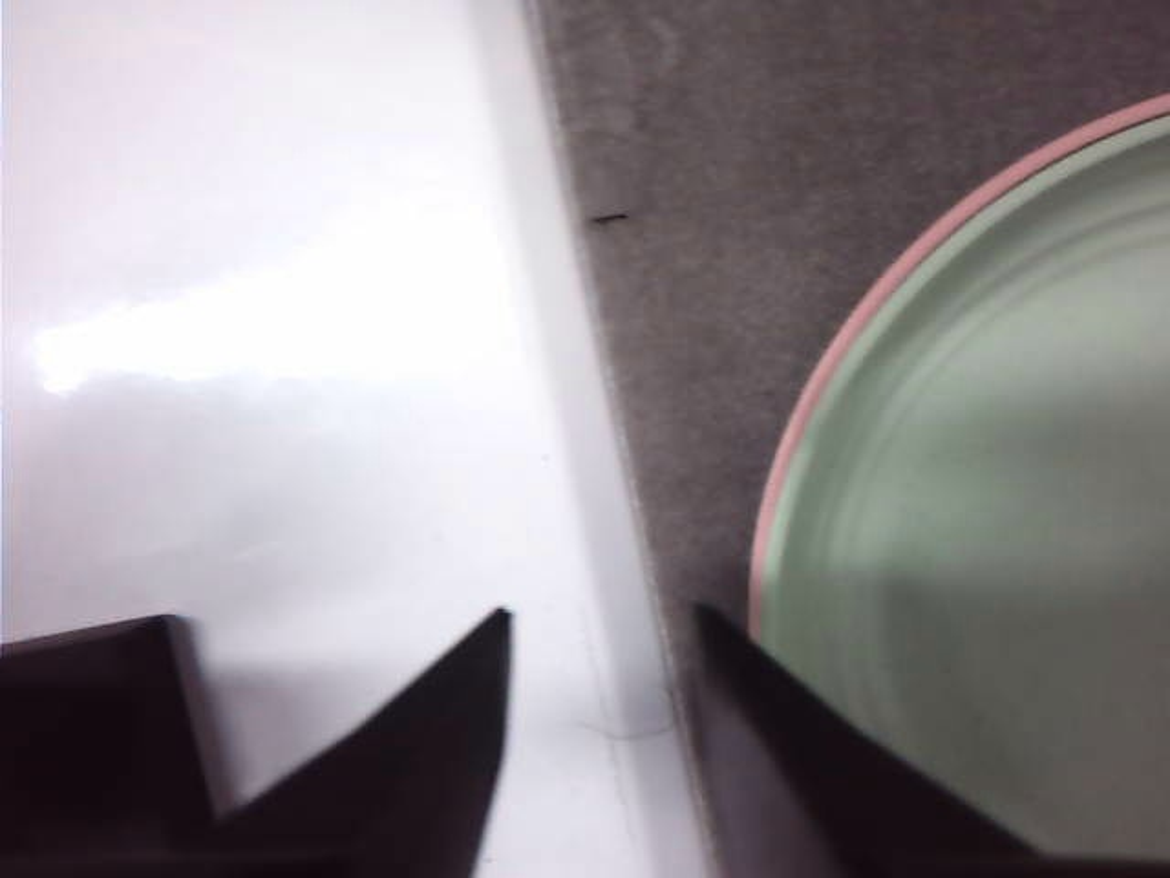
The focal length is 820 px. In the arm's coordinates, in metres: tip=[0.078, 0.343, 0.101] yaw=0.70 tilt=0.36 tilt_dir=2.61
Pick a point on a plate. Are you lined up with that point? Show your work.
Plate: at (960, 566)
Where the gripper would land: (641, 548)
Offset right in the picture ≈ 0.072 m
Offset up in the picture ≈ 0.000 m
Picture right, in the arm's axes = (cos(yaw), sin(yaw)) = (cos(0.70), sin(0.70)) = (0.765, 0.644)
Picture up, in the arm's axes = (-sin(yaw), cos(yaw)) = (-0.644, 0.765)
Move = offset right × picture right + offset up × picture up = 0.072 × (0.765, 0.644) + 0.000 × (-0.644, 0.765) = (0.055, 0.046) m
Goal = tip + move = (0.078, 0.343) + (0.055, 0.046) = (0.133, 0.389) m
Distance to move = √(0.055² + 0.046²) = 0.072 m
Lined up (within 0.02 m)? 0.072 ≥ 0.02, so no
